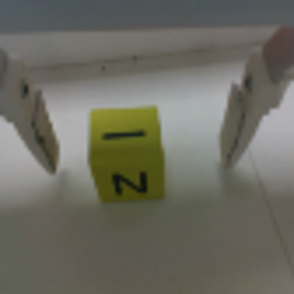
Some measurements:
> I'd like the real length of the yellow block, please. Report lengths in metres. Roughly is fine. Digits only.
0.04
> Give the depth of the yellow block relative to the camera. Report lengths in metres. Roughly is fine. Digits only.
0.15
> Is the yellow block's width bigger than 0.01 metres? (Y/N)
Y
